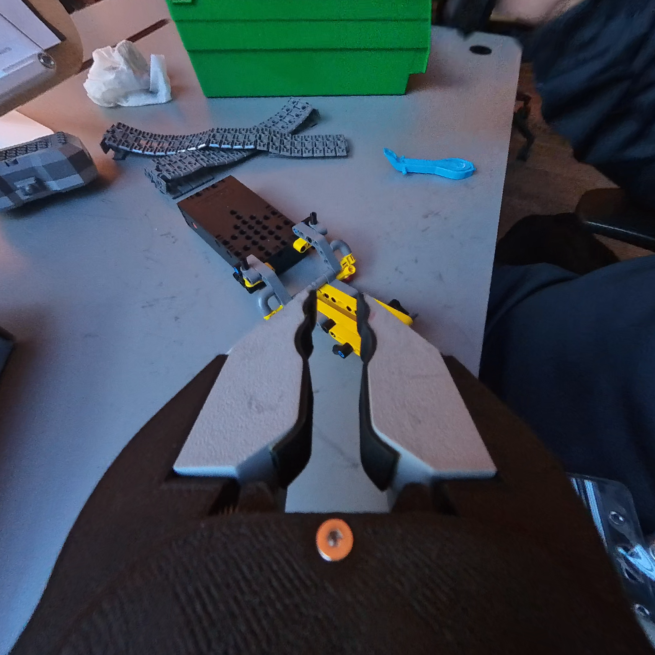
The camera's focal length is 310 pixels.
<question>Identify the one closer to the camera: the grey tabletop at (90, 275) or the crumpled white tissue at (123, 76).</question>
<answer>the grey tabletop</answer>
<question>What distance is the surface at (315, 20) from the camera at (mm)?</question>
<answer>335 mm</answer>
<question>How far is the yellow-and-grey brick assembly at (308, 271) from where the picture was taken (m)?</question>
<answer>0.260 m</answer>
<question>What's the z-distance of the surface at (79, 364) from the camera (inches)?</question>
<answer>8.7 in</answer>
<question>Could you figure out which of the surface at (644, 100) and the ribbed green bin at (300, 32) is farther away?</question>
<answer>the ribbed green bin at (300, 32)</answer>
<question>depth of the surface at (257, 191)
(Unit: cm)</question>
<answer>31.0 cm</answer>
